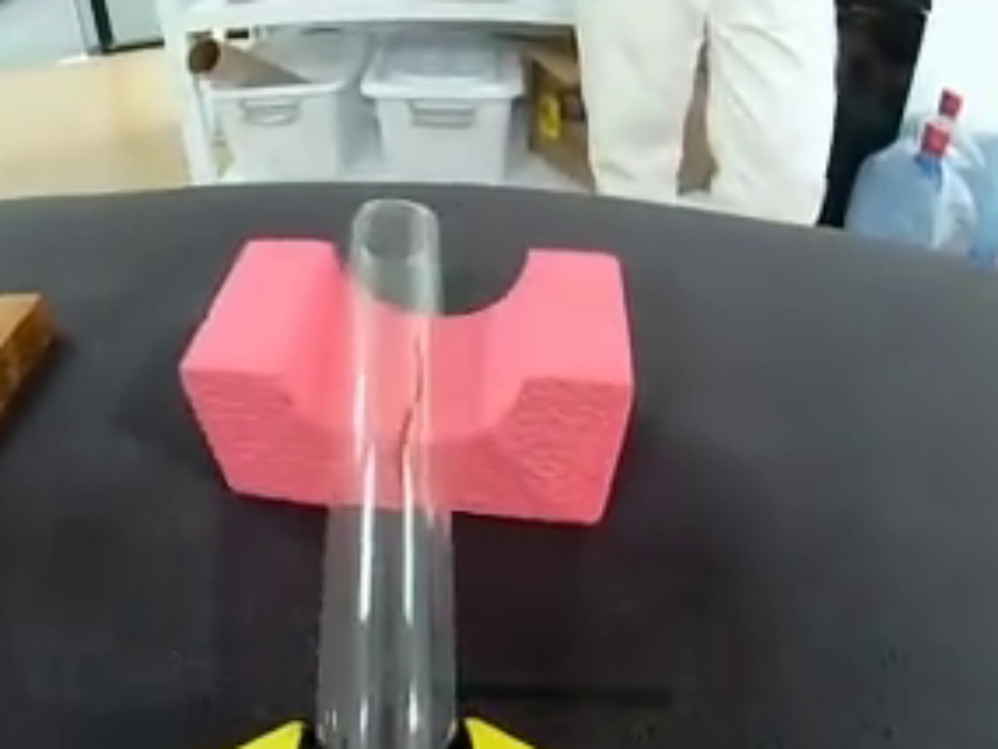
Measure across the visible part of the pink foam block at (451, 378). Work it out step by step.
Actual span ~ 8.2 cm
Edge pixels: (184, 360), (631, 391)
Span in the image = sqrt((631 - 184)**2 + (391 - 360)**2) = 448 px
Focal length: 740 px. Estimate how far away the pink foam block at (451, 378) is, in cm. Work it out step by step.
Distance = focal length * actual span / span in the image = 740 * 8.2 / 448 = 13.5 cm
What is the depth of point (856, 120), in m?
1.253
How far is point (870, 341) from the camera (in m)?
0.188
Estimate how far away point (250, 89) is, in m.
1.279
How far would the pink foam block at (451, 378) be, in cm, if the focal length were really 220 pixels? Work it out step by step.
Distance = focal length * actual span / span in the image = 220 * 8.2 / 448 = 4.0 cm
